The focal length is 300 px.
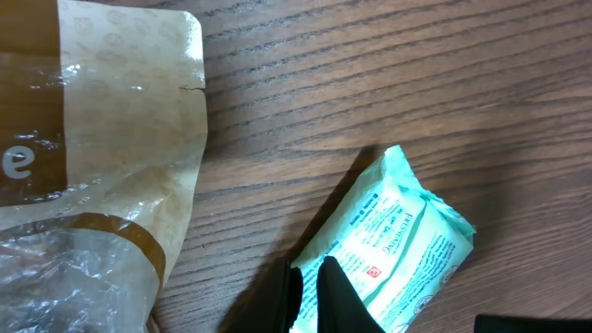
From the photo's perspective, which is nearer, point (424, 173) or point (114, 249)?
point (114, 249)

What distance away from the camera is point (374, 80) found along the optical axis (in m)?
0.137

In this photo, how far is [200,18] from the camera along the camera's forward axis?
0.111 m

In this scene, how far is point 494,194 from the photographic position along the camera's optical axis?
17.8 centimetres

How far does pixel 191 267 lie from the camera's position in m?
0.136

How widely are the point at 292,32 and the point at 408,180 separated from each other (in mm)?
77

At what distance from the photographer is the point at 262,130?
0.422ft

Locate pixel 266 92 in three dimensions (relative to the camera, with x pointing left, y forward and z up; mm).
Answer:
(12, 125, 31)

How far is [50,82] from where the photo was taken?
9.2 centimetres

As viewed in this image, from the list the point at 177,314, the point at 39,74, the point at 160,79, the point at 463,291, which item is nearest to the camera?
the point at 39,74

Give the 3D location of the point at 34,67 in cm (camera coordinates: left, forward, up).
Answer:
(8.0, 9.1, 3.1)

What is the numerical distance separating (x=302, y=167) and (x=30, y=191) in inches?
3.78

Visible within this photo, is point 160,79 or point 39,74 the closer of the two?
point 39,74

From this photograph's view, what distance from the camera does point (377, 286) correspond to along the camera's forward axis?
133 millimetres

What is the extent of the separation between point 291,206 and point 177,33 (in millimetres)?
86

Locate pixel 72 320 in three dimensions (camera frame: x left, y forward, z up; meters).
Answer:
(0.076, 0.101, -0.052)

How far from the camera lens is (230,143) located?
12.6 cm

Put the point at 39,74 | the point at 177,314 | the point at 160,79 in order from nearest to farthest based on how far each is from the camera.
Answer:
the point at 39,74
the point at 160,79
the point at 177,314

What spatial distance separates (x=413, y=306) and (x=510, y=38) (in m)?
0.144

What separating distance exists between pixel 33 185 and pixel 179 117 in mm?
49

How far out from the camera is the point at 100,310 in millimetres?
104

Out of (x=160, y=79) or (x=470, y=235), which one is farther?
(x=470, y=235)

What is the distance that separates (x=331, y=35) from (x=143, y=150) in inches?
3.44
